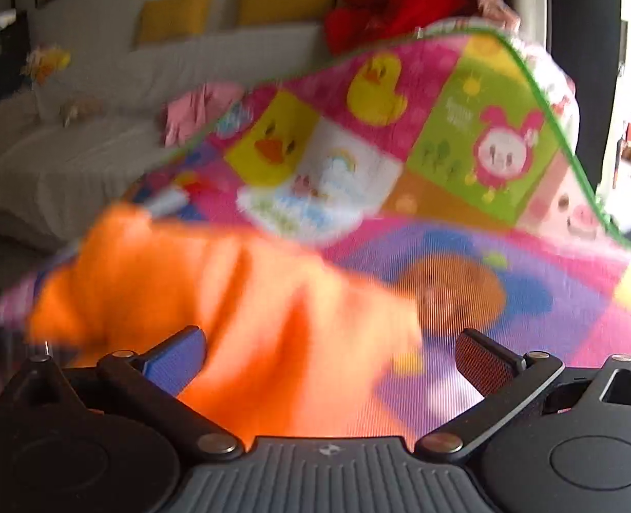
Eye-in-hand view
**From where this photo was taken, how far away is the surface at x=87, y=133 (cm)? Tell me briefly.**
Along the camera's viewing axis, the surface at x=87, y=133 is 118.9 cm out.

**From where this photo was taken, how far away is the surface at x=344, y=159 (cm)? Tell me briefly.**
Along the camera's viewing axis, the surface at x=344, y=159 is 60.7 cm out.

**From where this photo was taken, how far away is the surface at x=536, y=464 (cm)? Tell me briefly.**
Along the camera's viewing axis, the surface at x=536, y=464 is 4.7 cm out.

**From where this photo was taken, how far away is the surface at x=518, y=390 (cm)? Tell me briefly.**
Along the camera's viewing axis, the surface at x=518, y=390 is 7.2 cm out.

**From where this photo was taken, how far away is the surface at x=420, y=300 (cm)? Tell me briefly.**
Along the camera's viewing axis, the surface at x=420, y=300 is 27.2 cm out.

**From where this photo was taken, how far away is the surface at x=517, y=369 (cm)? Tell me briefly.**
Along the camera's viewing axis, the surface at x=517, y=369 is 8.7 cm out.

